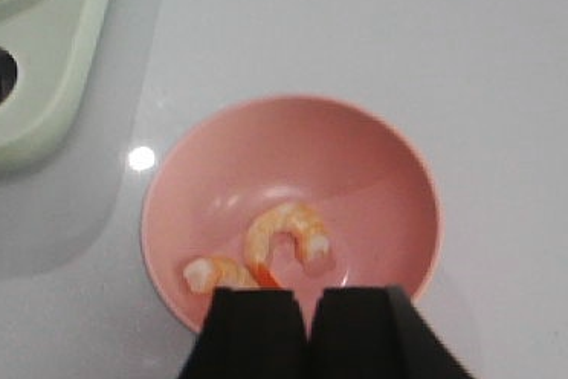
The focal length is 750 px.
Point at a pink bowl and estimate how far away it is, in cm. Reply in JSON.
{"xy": [263, 153], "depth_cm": 38.9}
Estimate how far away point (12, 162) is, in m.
0.381
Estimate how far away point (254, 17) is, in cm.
48.4
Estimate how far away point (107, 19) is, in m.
0.485
